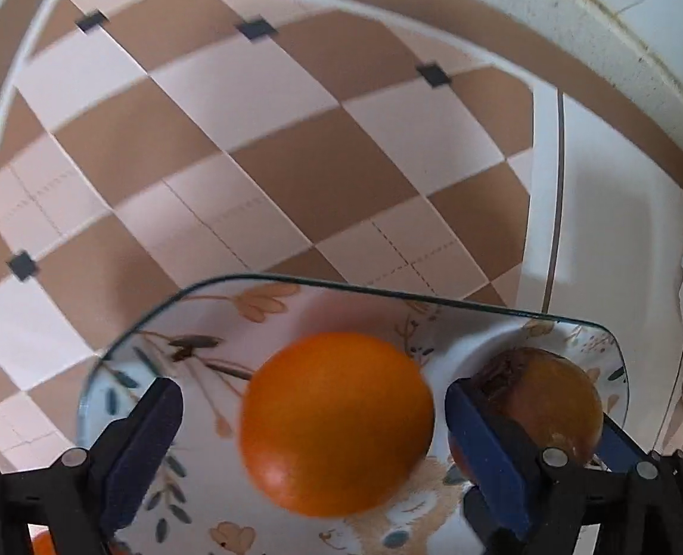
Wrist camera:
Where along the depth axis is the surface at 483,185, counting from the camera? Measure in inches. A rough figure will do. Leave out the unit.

6

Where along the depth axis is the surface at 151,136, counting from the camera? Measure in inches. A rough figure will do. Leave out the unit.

5

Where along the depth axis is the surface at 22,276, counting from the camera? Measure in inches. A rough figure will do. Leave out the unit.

4

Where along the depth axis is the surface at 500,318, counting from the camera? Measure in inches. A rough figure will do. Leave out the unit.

5

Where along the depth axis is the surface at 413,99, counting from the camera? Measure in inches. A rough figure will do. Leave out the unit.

6

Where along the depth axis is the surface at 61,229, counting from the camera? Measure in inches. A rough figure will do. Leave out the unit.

5

